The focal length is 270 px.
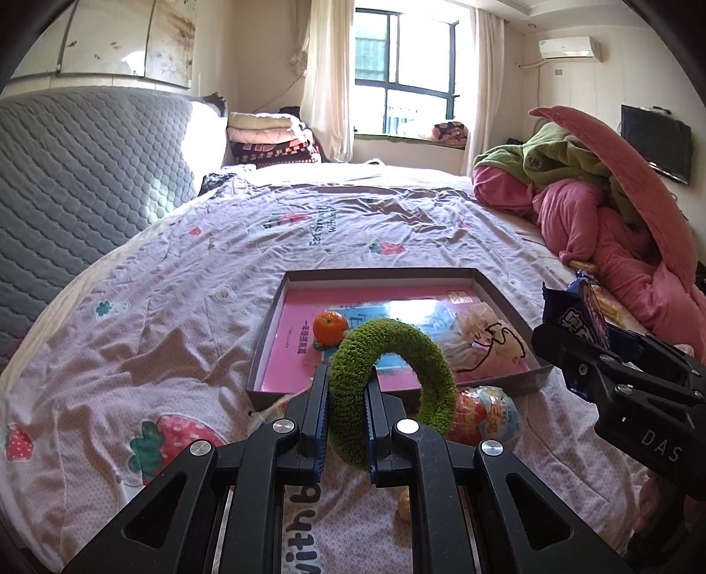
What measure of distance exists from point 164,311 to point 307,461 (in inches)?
13.89

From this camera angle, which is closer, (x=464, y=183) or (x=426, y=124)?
(x=464, y=183)

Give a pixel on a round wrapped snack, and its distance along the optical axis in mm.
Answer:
(486,415), 172 mm

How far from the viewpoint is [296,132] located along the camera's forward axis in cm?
163.4

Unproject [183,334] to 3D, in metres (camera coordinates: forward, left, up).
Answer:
(0.285, 0.200, -0.038)

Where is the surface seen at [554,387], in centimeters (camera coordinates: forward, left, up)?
(22.6, -22.6, -9.2)

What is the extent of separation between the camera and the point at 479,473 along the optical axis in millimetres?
58

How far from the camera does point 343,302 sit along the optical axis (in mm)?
376

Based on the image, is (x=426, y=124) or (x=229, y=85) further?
(x=426, y=124)

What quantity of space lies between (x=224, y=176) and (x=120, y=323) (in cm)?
107.6

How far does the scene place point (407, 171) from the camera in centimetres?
140.5

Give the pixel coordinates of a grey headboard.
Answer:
[80, 168]

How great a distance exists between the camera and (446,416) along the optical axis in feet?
0.406

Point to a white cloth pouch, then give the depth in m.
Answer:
[490, 336], 0.249 m

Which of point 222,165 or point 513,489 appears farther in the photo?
point 222,165

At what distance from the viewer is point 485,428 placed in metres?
0.170

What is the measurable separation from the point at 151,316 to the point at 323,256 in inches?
12.41

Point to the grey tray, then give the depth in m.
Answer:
(498, 303), 0.339 m

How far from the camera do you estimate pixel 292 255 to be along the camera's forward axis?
491 mm

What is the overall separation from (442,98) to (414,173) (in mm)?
2533

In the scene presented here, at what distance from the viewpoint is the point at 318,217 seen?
2.119 feet

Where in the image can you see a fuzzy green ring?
(424,353)

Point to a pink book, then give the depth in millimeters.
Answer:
(291, 345), 303 millimeters
